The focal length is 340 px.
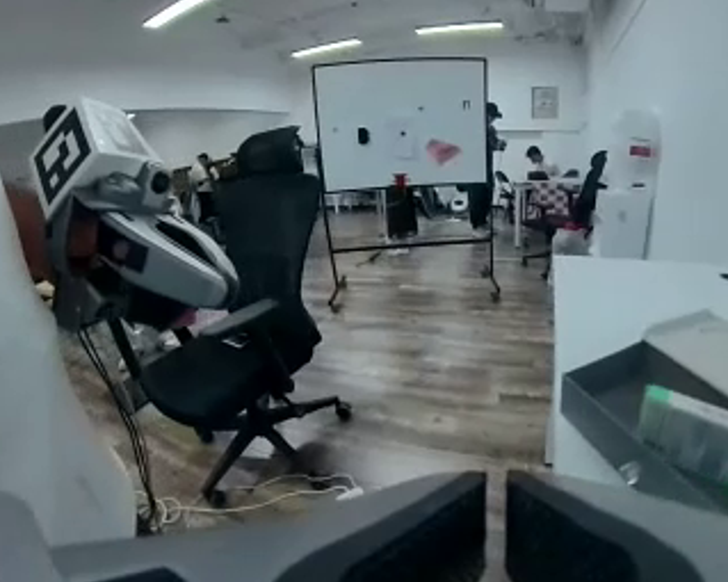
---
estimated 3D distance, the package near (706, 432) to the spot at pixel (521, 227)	3.59 m
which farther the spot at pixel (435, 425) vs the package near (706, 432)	the spot at pixel (435, 425)
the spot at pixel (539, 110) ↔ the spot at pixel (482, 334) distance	4.54 m
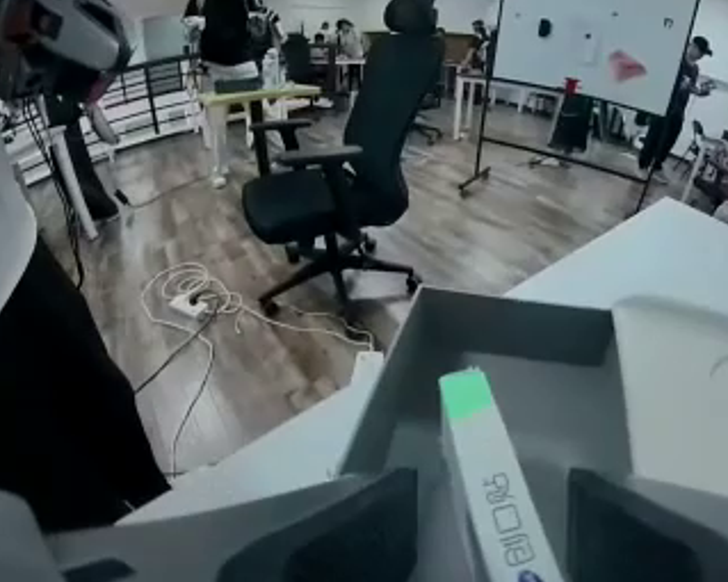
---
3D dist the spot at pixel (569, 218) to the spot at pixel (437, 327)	2.27 m
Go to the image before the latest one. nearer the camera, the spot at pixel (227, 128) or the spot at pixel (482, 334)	the spot at pixel (482, 334)
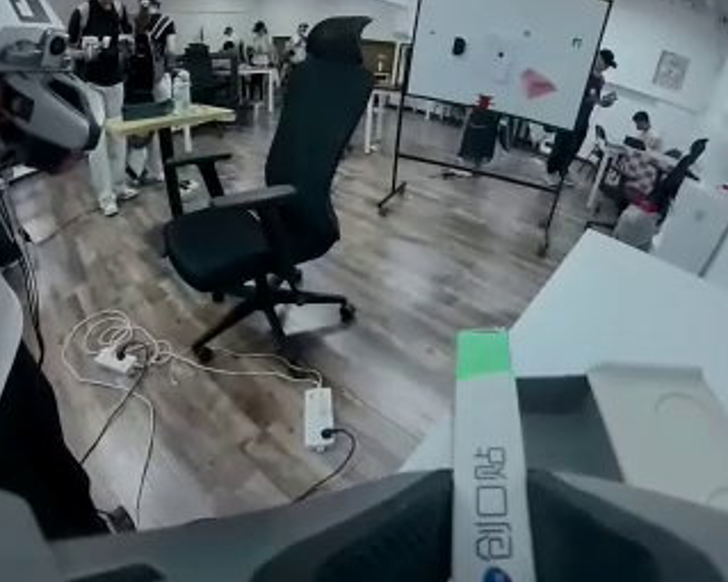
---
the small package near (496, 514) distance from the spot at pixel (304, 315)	1.55 m
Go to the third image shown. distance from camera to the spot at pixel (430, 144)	4.05 m
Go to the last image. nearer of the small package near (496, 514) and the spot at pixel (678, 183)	the small package near (496, 514)
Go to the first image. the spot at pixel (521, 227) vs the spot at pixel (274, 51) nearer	the spot at pixel (521, 227)
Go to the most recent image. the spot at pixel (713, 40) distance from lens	2.42 m
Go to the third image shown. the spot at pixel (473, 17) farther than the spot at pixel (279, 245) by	0.67 m
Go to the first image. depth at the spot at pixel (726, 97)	0.62 m
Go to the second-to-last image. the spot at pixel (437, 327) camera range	0.23 m
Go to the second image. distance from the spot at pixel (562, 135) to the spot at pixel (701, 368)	3.45 m
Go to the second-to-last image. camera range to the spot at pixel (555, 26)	1.55 m
